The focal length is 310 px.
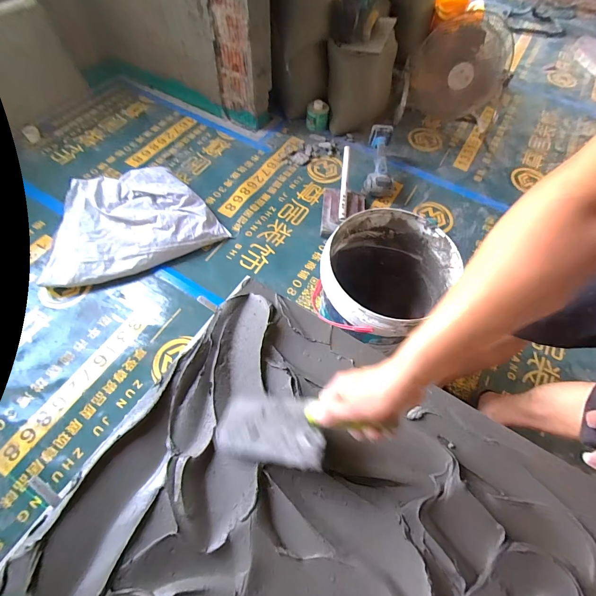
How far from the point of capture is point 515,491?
1.611 feet

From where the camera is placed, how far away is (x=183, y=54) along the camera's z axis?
1387 millimetres

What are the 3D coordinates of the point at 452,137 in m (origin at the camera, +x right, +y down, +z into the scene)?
(0.737, -0.764, 1.490)

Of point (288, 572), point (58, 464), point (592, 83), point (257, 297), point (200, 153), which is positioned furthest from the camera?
point (592, 83)

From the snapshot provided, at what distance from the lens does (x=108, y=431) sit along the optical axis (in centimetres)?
83.4

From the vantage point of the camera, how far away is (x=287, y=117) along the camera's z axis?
4.851 feet

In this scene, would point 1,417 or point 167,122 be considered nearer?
point 1,417

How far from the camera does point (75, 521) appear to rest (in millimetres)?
449

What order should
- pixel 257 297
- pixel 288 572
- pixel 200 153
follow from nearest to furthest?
pixel 288 572 → pixel 257 297 → pixel 200 153

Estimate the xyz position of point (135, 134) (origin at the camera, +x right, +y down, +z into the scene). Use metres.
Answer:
(-0.713, -0.715, 1.370)

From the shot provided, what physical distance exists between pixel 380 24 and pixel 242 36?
0.58 metres

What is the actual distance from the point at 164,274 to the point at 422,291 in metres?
0.82

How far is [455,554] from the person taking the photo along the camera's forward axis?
1.444ft

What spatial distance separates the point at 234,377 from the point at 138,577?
292 millimetres

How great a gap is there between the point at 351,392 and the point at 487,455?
0.32 m

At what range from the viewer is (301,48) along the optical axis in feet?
4.04

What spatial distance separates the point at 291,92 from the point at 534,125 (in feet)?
3.96

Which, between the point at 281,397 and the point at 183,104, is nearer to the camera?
the point at 281,397

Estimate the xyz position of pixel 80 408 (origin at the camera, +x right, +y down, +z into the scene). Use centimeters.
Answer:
(-59.5, 30.4, 85.7)

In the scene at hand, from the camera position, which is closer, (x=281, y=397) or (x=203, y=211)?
(x=281, y=397)

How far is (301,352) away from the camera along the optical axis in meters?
0.59

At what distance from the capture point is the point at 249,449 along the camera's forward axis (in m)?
0.48

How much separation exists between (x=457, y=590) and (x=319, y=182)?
4.060ft
